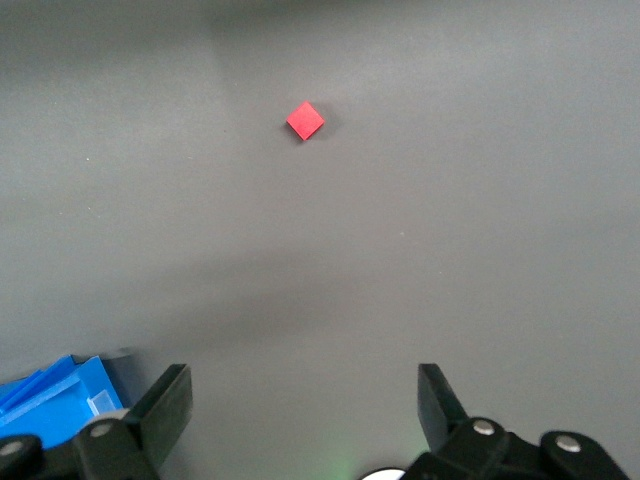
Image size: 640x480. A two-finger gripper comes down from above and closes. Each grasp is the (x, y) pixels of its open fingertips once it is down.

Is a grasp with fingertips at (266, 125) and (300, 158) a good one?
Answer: No

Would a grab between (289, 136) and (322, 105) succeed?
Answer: Yes

